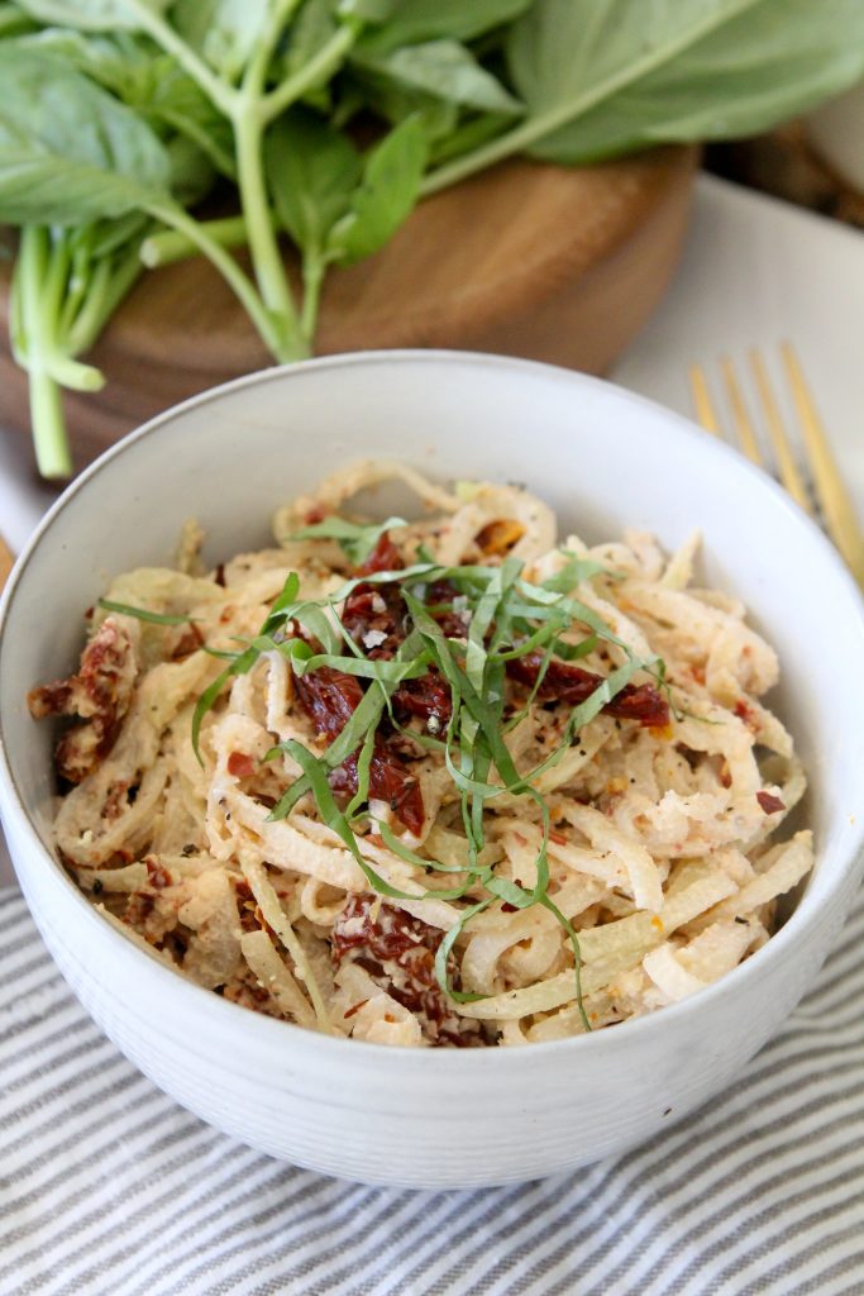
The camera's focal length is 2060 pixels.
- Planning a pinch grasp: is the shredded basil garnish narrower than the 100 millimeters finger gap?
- yes
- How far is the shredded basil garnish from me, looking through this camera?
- That's 305 millimeters.
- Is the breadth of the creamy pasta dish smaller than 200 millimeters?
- yes
